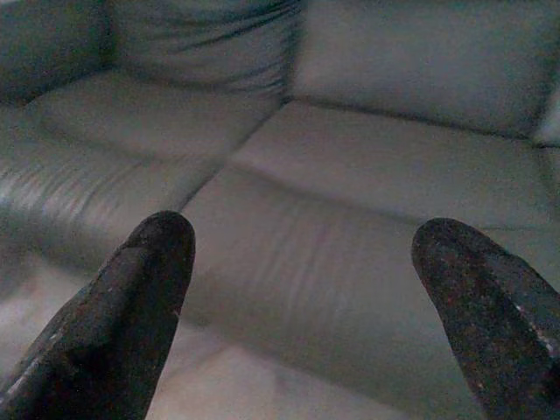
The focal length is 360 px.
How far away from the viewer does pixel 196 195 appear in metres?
0.60

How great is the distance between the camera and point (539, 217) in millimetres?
557

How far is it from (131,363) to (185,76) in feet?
3.22

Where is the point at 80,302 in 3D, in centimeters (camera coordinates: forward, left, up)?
(6.2, 3.6, -1.6)

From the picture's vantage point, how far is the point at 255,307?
20.01 inches

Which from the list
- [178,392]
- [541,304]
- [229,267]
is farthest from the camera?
[178,392]

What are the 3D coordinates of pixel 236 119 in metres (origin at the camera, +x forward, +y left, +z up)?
(0.809, 0.110, 0.203)

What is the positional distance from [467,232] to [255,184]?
1.797ft

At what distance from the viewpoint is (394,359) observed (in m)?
0.45

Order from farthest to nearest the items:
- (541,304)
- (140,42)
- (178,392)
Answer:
(140,42)
(178,392)
(541,304)

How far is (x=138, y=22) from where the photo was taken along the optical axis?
3.053 feet

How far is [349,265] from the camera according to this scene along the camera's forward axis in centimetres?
49.0

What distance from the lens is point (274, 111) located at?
2.804 feet

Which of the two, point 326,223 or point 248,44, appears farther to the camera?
point 248,44

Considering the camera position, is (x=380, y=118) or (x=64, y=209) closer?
(x=64, y=209)

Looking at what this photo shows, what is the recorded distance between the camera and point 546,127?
2.493 ft

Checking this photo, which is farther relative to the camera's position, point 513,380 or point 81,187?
point 81,187

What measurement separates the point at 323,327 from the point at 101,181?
0.45 meters

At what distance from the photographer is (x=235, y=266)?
51.5 cm

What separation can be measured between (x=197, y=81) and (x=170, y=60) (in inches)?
3.61

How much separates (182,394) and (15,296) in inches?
23.18

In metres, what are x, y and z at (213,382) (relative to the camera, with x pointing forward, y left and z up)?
(0.812, 0.165, -0.398)

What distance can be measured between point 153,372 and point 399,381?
1.559 feet
